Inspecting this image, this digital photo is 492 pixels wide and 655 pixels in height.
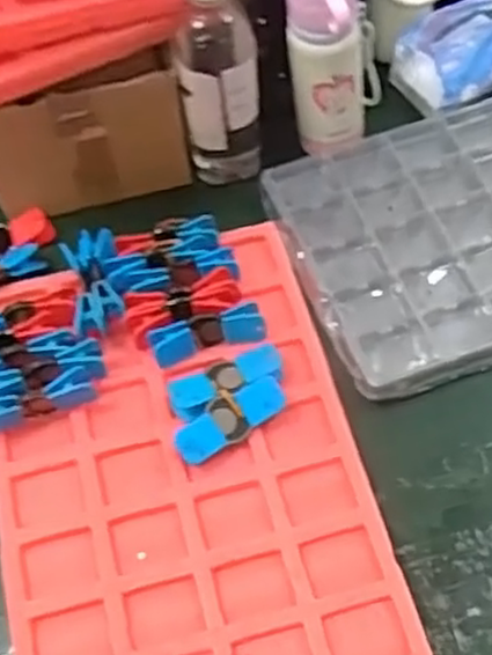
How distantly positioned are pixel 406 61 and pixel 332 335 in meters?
0.375

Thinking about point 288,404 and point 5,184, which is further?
point 5,184

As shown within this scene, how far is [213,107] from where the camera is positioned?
87.4 cm

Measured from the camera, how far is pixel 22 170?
917 millimetres

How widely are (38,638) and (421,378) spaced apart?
420 mm

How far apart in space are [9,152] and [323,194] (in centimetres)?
32.6

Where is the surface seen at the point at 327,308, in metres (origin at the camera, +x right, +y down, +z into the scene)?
(0.082, -0.018, 0.830)

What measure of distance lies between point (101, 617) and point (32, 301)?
32.3 centimetres

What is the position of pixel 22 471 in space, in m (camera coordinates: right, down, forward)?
(-0.205, 0.134, 0.763)

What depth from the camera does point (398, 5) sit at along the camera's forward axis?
0.987 m

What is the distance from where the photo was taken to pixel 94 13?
78.6 cm

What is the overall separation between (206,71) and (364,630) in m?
0.581

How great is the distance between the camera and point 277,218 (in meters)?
0.904

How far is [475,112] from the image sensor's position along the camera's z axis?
3.153ft

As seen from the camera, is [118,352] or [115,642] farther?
[118,352]

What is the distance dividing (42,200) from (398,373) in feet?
1.437

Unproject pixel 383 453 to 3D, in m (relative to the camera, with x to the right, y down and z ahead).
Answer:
(0.131, 0.119, 0.763)

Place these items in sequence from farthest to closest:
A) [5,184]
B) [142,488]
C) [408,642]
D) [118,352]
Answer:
[5,184]
[118,352]
[142,488]
[408,642]

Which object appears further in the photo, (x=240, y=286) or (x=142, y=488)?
(x=240, y=286)

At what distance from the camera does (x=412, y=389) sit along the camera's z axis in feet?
2.581

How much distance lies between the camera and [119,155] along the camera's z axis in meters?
0.926

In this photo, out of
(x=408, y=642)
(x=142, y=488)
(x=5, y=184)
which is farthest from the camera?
(x=5, y=184)

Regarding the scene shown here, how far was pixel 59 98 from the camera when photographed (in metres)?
0.881
